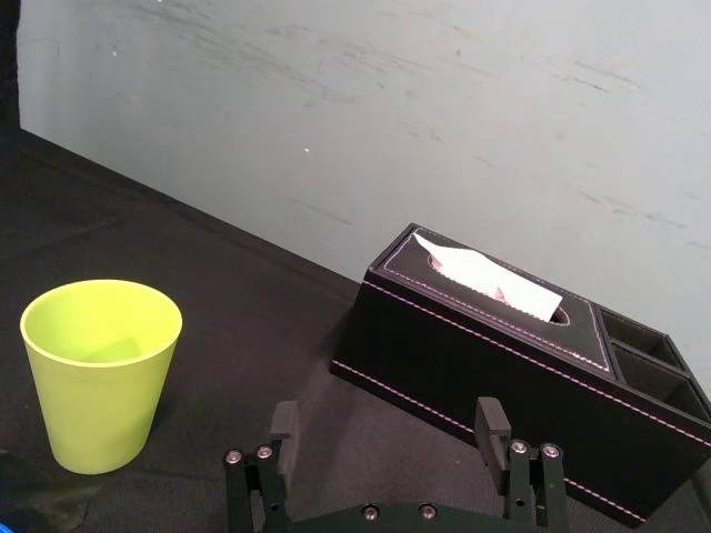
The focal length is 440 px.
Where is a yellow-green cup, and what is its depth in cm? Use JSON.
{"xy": [100, 335], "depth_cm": 22.6}
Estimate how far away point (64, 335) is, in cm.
21.0
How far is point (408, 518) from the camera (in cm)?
11.8
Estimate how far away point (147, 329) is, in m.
0.229
